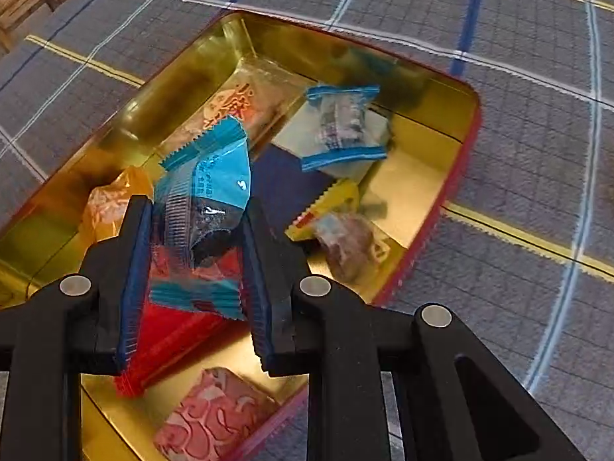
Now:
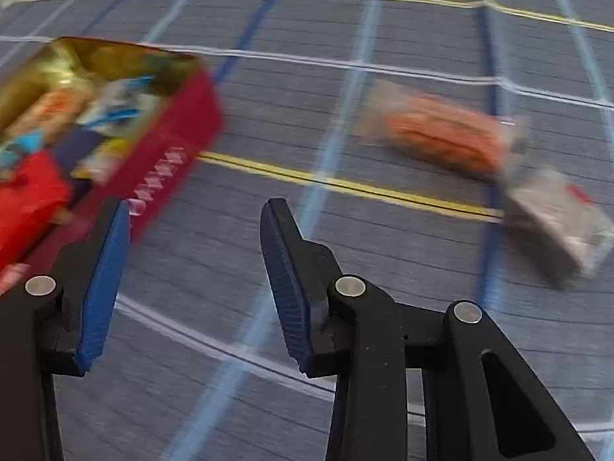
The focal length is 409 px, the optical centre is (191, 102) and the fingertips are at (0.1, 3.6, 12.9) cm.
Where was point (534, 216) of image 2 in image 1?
out of view
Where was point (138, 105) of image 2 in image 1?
[371, 134]
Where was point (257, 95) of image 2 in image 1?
[498, 125]
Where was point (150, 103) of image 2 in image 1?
[379, 128]
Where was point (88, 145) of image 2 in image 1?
[309, 189]
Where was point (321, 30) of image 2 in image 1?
[548, 40]
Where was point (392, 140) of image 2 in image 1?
out of view
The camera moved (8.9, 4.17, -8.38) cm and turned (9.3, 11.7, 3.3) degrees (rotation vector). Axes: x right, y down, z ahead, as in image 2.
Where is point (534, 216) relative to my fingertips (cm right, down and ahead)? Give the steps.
In image 1: out of view, so can't triangulate
Depth ≈ 13.5 cm
Right of the camera ≈ 16.1 cm
Down from the camera ≈ 5.3 cm
Offset = (right, down, depth) - fingertips = (16.1, 5.3, 13.5) - (0.1, 3.6, 12.9) = (16.0, 1.7, 0.6) cm
Would closing now pinch that exact spot? no
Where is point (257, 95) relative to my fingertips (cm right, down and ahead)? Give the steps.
In image 1: (498, 125)
Lens distortion: too large to triangulate
Depth ≈ 29.6 cm
Right of the camera = (x - centre x) * depth / focal length = (257 - 191) * 29.6 / 409 = 4.8 cm
Down from the camera = (y - centre y) * depth / focal length = (95 - 102) * 29.6 / 409 = -0.5 cm
Offset = (right, down, depth) - fingertips = (4.8, -0.5, 29.6) - (0.1, 3.6, 12.9) = (4.7, -4.1, 16.7) cm
Would closing now pinch that exact spot? no
